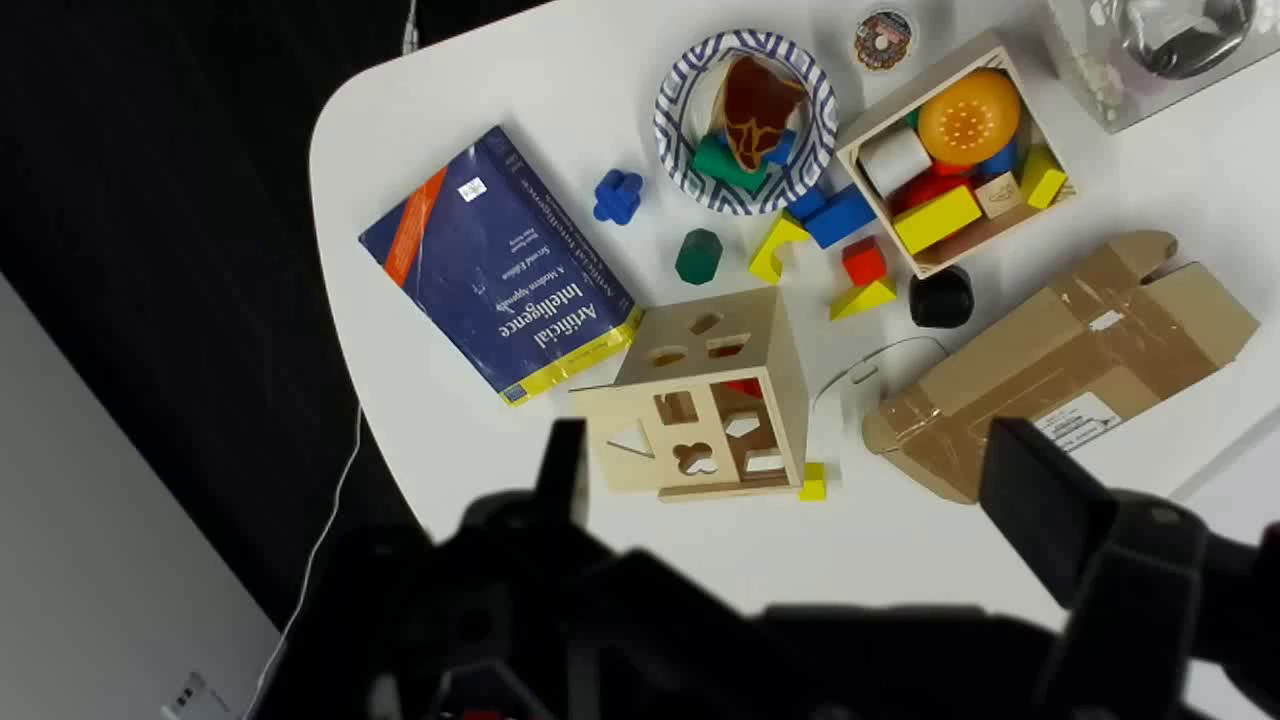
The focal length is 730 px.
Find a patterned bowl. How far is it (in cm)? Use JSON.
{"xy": [674, 131], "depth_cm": 63.7}
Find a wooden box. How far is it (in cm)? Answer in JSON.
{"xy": [712, 421], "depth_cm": 65.9}
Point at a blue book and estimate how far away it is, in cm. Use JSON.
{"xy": [499, 275], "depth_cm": 72.2}
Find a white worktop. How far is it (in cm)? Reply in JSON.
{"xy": [449, 421], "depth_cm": 91.6}
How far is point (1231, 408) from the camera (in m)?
0.68
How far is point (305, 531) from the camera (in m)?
2.30
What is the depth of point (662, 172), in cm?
67.8
